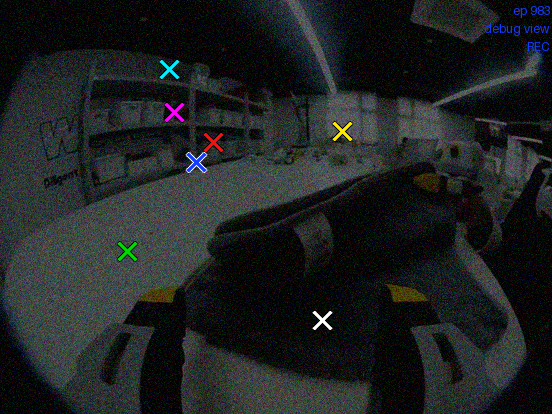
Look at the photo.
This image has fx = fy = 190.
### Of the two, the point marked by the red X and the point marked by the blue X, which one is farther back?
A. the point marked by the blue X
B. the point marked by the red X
B

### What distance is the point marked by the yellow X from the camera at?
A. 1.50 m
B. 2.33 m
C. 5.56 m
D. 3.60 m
C

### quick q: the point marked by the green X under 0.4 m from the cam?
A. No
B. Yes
B

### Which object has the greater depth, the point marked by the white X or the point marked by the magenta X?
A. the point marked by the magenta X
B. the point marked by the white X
A

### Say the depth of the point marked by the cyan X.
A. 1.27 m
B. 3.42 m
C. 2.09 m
C

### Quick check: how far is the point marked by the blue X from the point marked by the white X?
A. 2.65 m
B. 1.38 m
A

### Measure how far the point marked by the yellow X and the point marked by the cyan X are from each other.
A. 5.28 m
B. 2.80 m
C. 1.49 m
A

